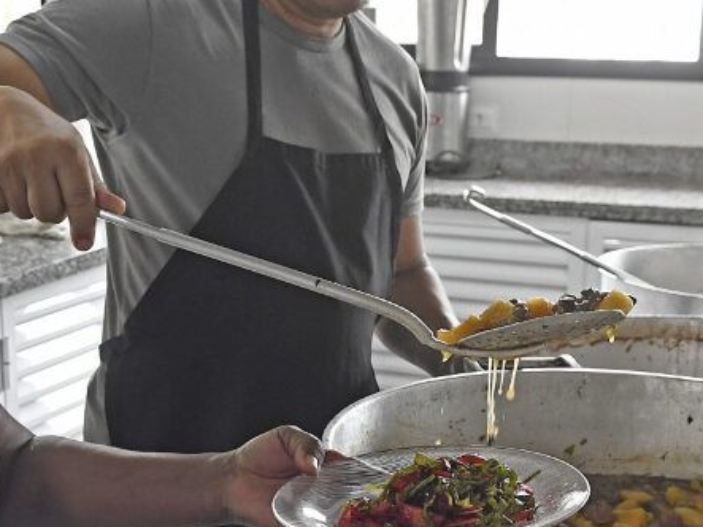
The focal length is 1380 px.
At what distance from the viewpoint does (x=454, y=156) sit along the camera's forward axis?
4.59 metres

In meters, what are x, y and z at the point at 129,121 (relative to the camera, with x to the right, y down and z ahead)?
(-0.31, -0.19, 1.91)

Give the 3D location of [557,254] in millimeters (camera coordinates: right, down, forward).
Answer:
(609, -22, 4146)

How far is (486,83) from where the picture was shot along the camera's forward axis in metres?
4.88

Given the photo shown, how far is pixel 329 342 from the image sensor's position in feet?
6.49

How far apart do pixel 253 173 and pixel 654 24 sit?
3.12 metres

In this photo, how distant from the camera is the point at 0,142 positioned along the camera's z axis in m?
1.43

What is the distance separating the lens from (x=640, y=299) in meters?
2.32

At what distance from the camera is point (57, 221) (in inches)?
55.7

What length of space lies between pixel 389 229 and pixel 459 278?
2.14m

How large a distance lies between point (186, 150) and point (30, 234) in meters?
1.92

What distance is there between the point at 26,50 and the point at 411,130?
663mm

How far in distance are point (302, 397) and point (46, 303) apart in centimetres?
170

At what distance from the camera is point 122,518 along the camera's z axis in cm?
137

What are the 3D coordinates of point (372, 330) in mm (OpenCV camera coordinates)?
(30, 101, 2051)

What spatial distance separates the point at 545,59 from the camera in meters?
4.84

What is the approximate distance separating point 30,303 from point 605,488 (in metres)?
2.02

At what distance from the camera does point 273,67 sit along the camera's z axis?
6.55 ft
